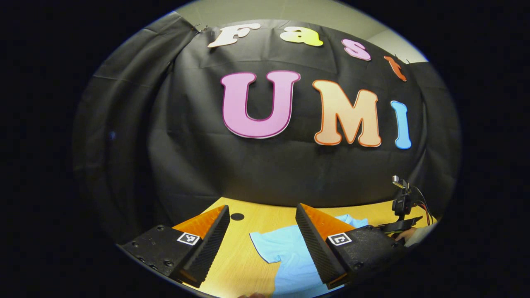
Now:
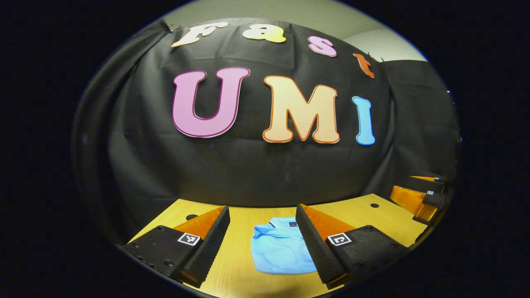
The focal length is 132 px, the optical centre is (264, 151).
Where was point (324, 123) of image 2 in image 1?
[368, 127]
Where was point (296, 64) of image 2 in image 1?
[338, 69]
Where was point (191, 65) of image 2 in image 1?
[236, 66]
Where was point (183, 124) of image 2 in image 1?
[235, 124]
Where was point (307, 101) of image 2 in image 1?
[353, 105]
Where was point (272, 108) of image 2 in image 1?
[322, 112]
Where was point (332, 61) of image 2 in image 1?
[368, 65]
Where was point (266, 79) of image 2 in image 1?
[314, 83]
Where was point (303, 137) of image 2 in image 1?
[350, 140]
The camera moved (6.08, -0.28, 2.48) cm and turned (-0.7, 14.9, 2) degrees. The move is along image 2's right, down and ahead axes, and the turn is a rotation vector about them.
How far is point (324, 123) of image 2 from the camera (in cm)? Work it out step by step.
Match in image 1: (368, 127)
Lens distortion: too large to triangulate
Depth ≈ 47.9 cm
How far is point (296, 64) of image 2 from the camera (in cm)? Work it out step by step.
Match in image 1: (338, 69)
Lens distortion: too large to triangulate
Depth ≈ 45.4 cm
